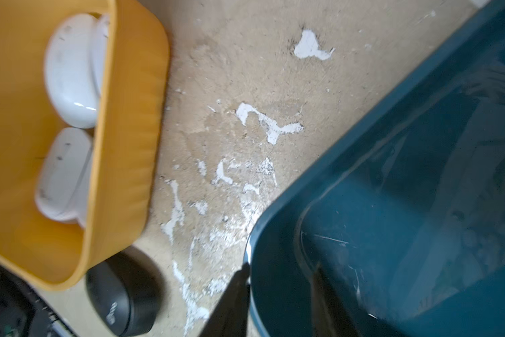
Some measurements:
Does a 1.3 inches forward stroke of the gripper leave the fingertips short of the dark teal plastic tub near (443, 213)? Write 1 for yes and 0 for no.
1
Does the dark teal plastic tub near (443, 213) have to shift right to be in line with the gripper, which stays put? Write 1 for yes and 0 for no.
0
